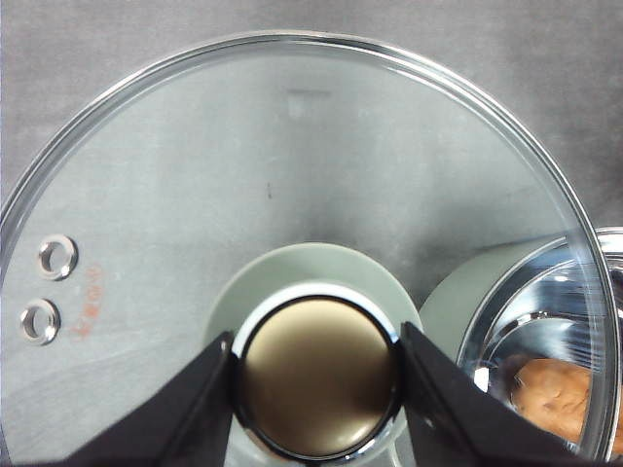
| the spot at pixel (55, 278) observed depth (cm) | 40.0 |
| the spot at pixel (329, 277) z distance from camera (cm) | 12.5 |
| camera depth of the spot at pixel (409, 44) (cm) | 46.6 |
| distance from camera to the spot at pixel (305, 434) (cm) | 10.5 |
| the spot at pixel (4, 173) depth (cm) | 41.6 |
